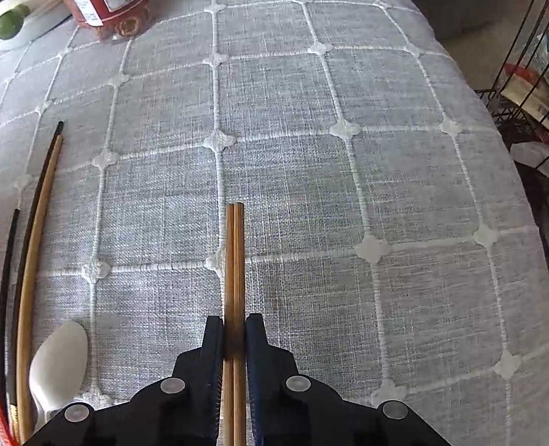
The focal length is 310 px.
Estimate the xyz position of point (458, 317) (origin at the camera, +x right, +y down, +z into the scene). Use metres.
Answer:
(0.093, 0.044, 0.132)

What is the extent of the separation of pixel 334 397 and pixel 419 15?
11.71 inches

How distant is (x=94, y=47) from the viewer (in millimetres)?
210

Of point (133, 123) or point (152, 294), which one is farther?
point (133, 123)

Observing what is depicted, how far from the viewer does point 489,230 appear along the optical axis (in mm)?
146

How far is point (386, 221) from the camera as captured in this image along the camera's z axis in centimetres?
15.1

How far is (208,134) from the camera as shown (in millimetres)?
171

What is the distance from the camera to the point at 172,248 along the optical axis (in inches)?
5.91

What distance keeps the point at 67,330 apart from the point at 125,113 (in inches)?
5.51

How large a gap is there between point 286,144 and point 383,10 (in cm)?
16.9

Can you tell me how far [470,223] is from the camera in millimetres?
148

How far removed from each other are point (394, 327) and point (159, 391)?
108 millimetres

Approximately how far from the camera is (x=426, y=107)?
0.174 meters

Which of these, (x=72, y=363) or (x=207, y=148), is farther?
(x=207, y=148)

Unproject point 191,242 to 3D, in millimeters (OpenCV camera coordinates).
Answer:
(-41, 9, 151)

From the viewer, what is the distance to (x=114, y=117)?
0.591 ft

